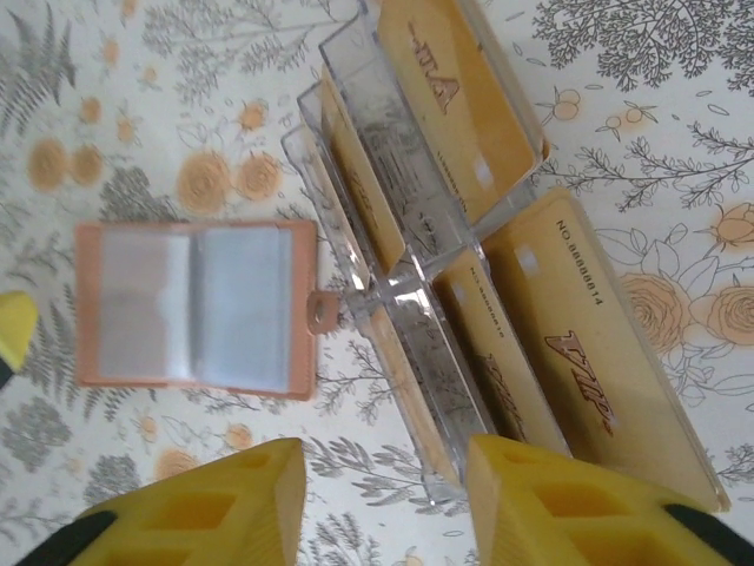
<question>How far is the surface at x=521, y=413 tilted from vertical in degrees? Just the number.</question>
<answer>35</answer>
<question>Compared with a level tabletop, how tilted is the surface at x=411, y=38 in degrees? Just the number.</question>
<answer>56</answer>
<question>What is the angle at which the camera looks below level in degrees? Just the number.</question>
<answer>70</answer>
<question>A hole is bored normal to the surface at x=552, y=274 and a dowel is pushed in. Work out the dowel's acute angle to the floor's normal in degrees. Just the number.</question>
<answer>54</answer>
